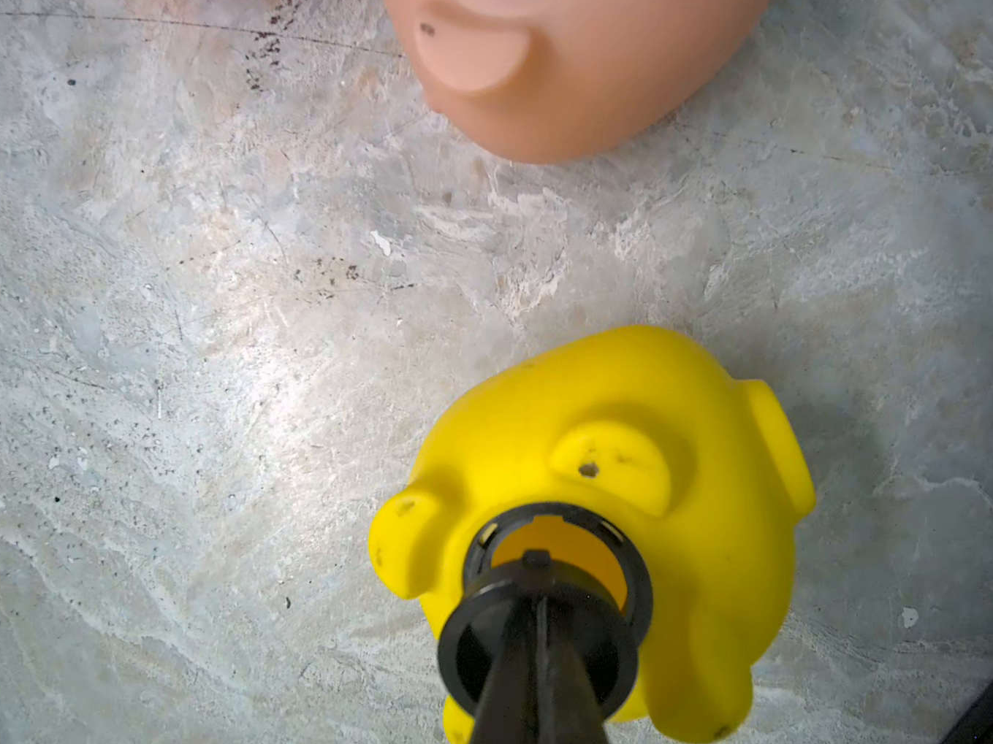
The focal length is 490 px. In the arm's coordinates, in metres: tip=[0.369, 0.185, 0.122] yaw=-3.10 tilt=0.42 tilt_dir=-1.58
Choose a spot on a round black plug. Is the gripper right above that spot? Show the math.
Round black plug: pixel (476, 644)
Going straight down, the gripper lands at: (524, 457)
Gap right in the picture: about -0.010 m
Gap up in the picture: about -0.002 m
Picture right, in the arm's axes = (cos(yaw), sin(yaw)) = (cos(-3.10), sin(-3.10)) = (-0.999, -0.042)
Picture up, in the arm's axes = (-sin(yaw), cos(yaw)) = (0.042, -0.999)
Move = gap right * picture right + gap up * picture up = -0.010 * (-0.999, -0.042) + (-0.002) * (0.042, -0.999) = (0.010, 0.002) m
New position = tip + move = (0.369, 0.185) + (0.010, 0.002) = (0.379, 0.187) m
Length of the move = sqrt(0.010^2 + 0.002^2) = 0.010 m
Lined up (within 0.02 m)? 0.010 < 0.02, so yes
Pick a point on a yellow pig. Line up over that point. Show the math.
Yellow pig: pixel (710, 523)
Going straight down, the gripper lands at: (524, 457)
Gap right in the picture: about 0.044 m
Gap up in the picture: about 0.010 m, after correcting for the viewing angle (in raw pixels, the point is below the landing spot)
Picture right, in the arm's axes = (cos(yaw), sin(yaw)) = (cos(-3.10), sin(-3.10)) = (-0.999, -0.042)
Picture up, in the arm's axes = (-sin(yaw), cos(yaw)) = (0.042, -0.999)
Move = gap right * picture right + gap up * picture up = 0.044 * (-0.999, -0.042) + 0.010 * (0.042, -0.999) = (-0.044, -0.012) m
New position = tip + move = (0.369, 0.185) + (-0.044, -0.012) = (0.325, 0.173) m
Length of the move = sqrt((-0.044)^2 + (-0.012)^2) = 0.046 m
Lined up to begin with (within 0.02 m)? 0.046 >= 0.02, so no
